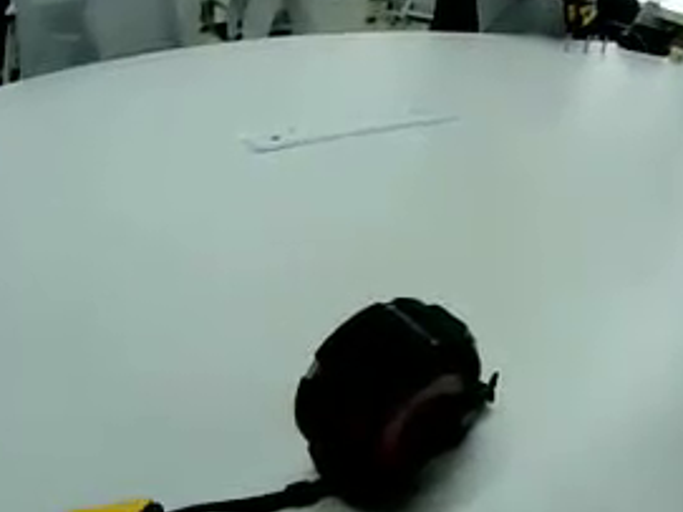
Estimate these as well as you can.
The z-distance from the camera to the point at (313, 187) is 20.2 in.
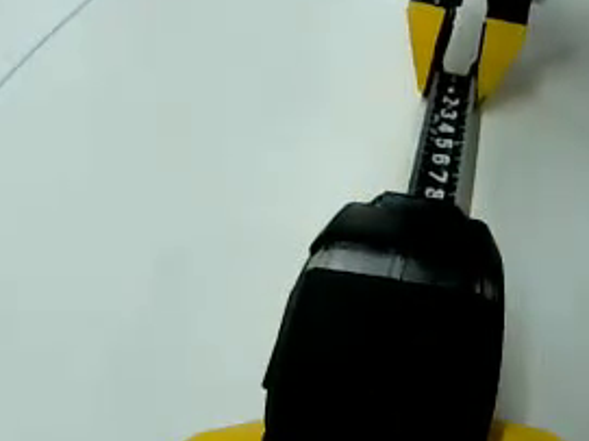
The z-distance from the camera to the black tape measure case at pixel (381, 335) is 2.9 in.
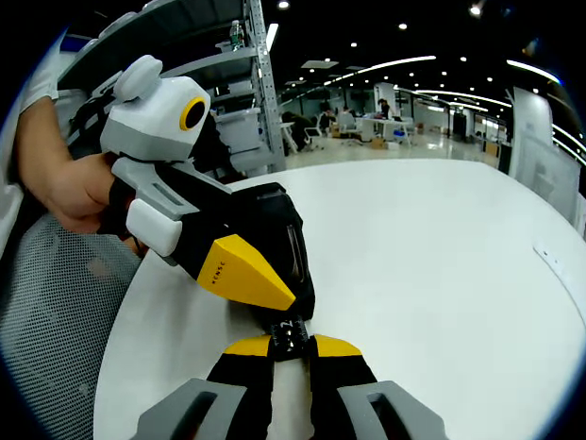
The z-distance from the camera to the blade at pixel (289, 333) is 4.3 in.
